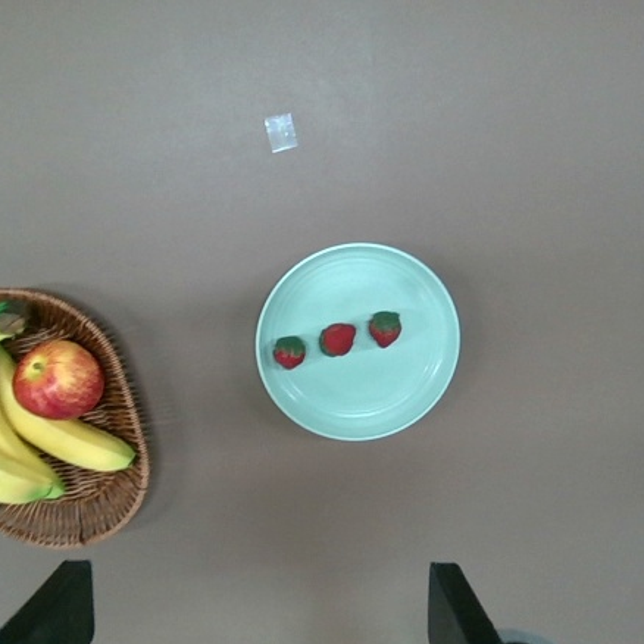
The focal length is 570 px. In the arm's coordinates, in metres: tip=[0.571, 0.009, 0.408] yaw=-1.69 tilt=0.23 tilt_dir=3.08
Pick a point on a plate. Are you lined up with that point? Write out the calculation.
Plate: at (363, 396)
Spot straight below the gripper: (280, 292)
Error right in the image: about 0.082 m
Error up in the image: about -0.111 m
Image right, in the arm's axes = (cos(yaw), sin(yaw)) = (cos(-1.69), sin(-1.69)) = (-0.119, -0.993)
Image up, in the arm's axes = (-sin(yaw), cos(yaw)) = (0.993, -0.119)
Move = error right * image right + error up * image up = 0.082 * (-0.119, -0.993) + (-0.111) * (0.993, -0.119) = (-0.120, -0.068) m
Target = tip + move = (0.571, 0.009) + (-0.120, -0.068) = (0.451, -0.059) m
Length of the move = sqrt((-0.120)^2 + (-0.068)^2) = 0.138 m
Lined up (within 0.02 m)? 0.138 >= 0.02, so no
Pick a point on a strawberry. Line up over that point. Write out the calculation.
Strawberry: at (384, 324)
Spot straight below the gripper: (280, 292)
Error right in the image: about 0.097 m
Error up in the image: about -0.031 m
Image right, in the arm's axes = (cos(yaw), sin(yaw)) = (cos(-1.69), sin(-1.69)) = (-0.119, -0.993)
Image up, in the arm's axes = (-sin(yaw), cos(yaw)) = (0.993, -0.119)
Move = error right * image right + error up * image up = 0.097 * (-0.119, -0.993) + (-0.031) * (0.993, -0.119) = (-0.042, -0.093) m
Target = tip + move = (0.571, 0.009) + (-0.042, -0.093) = (0.529, -0.084) m
Length of the move = sqrt((-0.042)^2 + (-0.093)^2) = 0.102 m
Already lined up (within 0.02 m)? 0.102 >= 0.02, so no
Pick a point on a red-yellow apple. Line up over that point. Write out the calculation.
Red-yellow apple: at (56, 378)
Spot straight below the gripper: (280, 292)
Error right in the image: about -0.203 m
Error up in the image: about -0.064 m
Image right, in the arm's axes = (cos(yaw), sin(yaw)) = (cos(-1.69), sin(-1.69)) = (-0.119, -0.993)
Image up, in the arm's axes = (-sin(yaw), cos(yaw)) = (0.993, -0.119)
Move = error right * image right + error up * image up = -0.203 * (-0.119, -0.993) + (-0.064) * (0.993, -0.119) = (-0.039, 0.209) m
Target = tip + move = (0.571, 0.009) + (-0.039, 0.209) = (0.532, 0.218) m
Length of the move = sqrt((-0.039)^2 + 0.209^2) = 0.213 m
Already lined up (within 0.02 m)? 0.213 >= 0.02, so no
